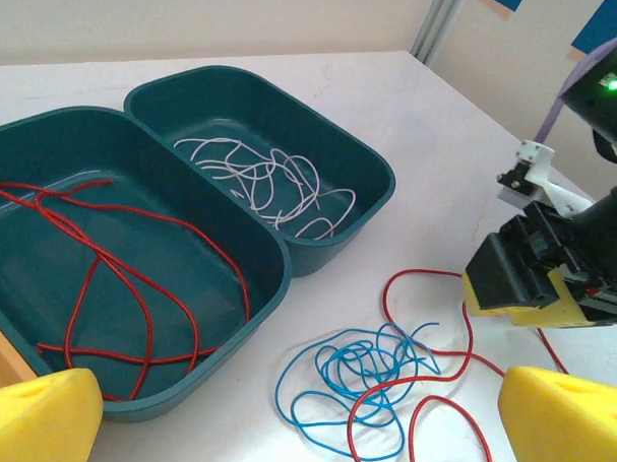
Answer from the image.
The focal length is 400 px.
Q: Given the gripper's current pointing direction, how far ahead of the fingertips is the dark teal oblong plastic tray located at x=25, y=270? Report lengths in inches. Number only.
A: 7.2
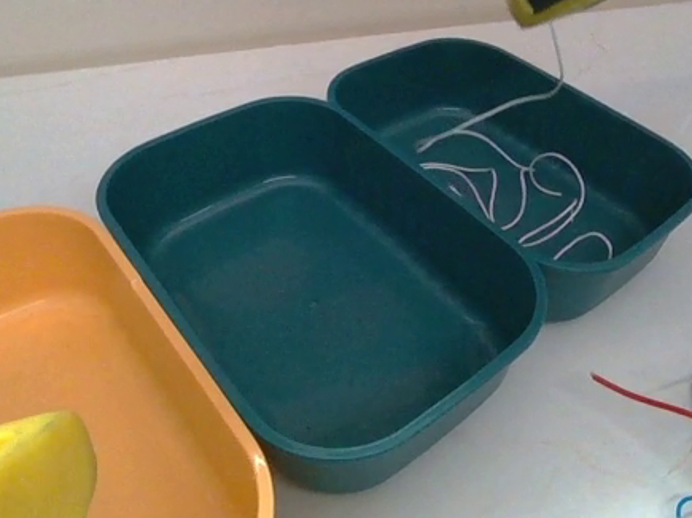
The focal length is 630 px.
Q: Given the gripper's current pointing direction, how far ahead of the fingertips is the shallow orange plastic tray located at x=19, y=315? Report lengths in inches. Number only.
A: 8.6
